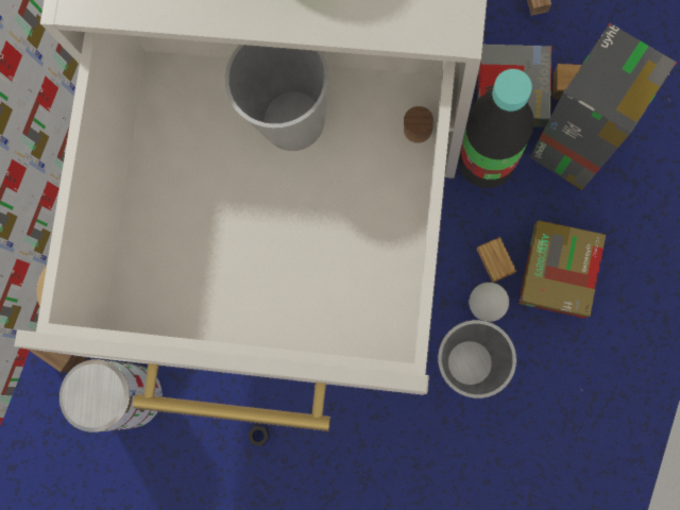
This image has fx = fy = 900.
Prompt: please estimate depth for the ball at column 489, row 302
(Unit: centimeters) Reply in plain English.
Response: Estimated at 89.6cm.

Prompt: At what distance from the camera does the can at column 105, row 395 appear? (Unit: centimeters) Reply in plain English.
Response: Estimated at 82.5cm.

Prompt: I want to know how far the ball at column 489, row 302 is from the can at column 105, row 395. (Unit: centimeters) Reply in plain English.
Response: About 37.9cm.

Prompt: What distance separates the box at column 600, row 105 from the camera? (Unit: centimeters) Reply in plain English.
Response: The depth is 75.0cm.

Prompt: Okay, point column 377, row 302 versus point column 638, row 454: which one's closer to the camera? Reply in plain English.
Response: Point column 377, row 302 sits closer.

Prompt: Point column 306, row 243 and point column 528, row 296: which one is nearer to the camera? Reply in plain English.
Response: Point column 306, row 243 is in front.

Prompt: I need to know: is the bottle at column 497, row 131 over 100cm from the camera? (yes/no)
Response: no

Prompt: Please tell me the depth of point column 528, row 290 as seen from the camera. (Unit: centimeters) Reply in plain English.
Response: Close to 90.7cm.

